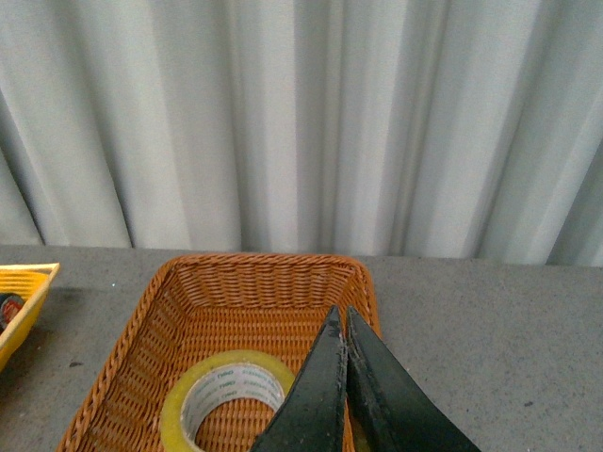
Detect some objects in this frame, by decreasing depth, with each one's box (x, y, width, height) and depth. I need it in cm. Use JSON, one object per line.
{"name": "grey curtain", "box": [0, 0, 603, 266], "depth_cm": 47.9}
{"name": "brown wicker basket", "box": [57, 253, 324, 199], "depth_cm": 45.6}
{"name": "yellow plastic bin", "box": [0, 263, 59, 108], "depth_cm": 44.3}
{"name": "black and red object", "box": [0, 293, 24, 38], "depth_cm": 41.8}
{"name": "yellow tape roll", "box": [160, 350, 134, 102], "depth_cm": 32.8}

